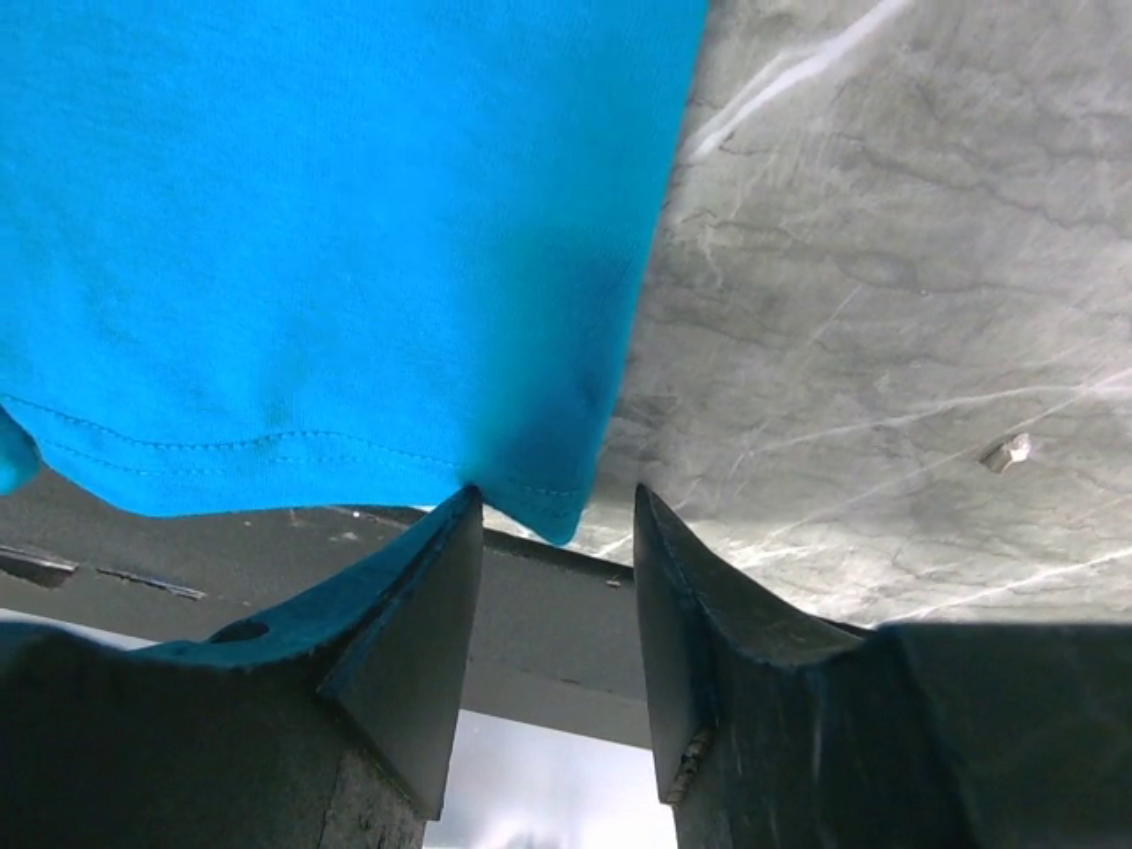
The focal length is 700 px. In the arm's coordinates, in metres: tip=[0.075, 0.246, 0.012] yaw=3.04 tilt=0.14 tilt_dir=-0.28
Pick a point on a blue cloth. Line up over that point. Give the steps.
Blue cloth: at (324, 246)
Going straight down, the gripper lands at: (555, 507)
Error right in the picture ≈ -0.033 m
Error up in the picture ≈ 0.064 m
Picture right, in the arm's axes = (cos(yaw), sin(yaw)) = (cos(3.04), sin(3.04)) = (-0.995, 0.101)
Picture up, in the arm's axes = (-sin(yaw), cos(yaw)) = (-0.101, -0.995)
Move = error right * picture right + error up * picture up = -0.033 * (-0.995, 0.101) + 0.064 * (-0.101, -0.995) = (0.026, -0.067) m
Target = tip + move = (0.075, 0.246) + (0.026, -0.067) = (0.101, 0.179) m
Distance to move = sqrt(0.026^2 + (-0.067)^2) = 0.072 m
Lined up already (within 0.02 m)? 0.072 >= 0.02, so no
